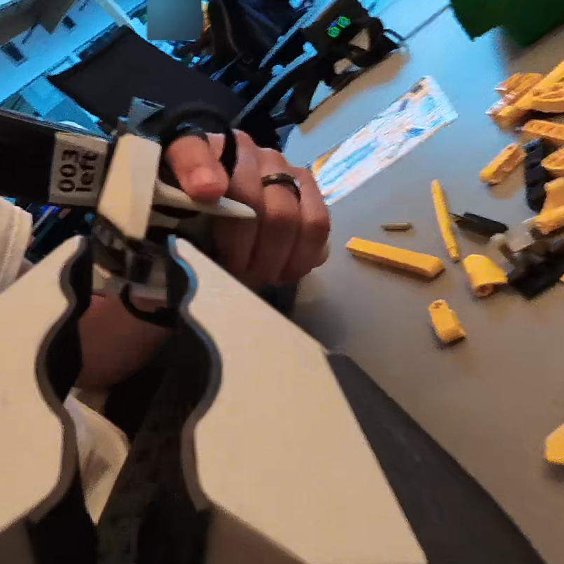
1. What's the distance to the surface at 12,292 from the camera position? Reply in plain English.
Approximately 10.0 centimeters.
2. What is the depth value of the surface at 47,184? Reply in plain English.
That's 28.8 centimeters.
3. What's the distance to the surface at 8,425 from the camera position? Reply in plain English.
That's 7.3 centimeters.
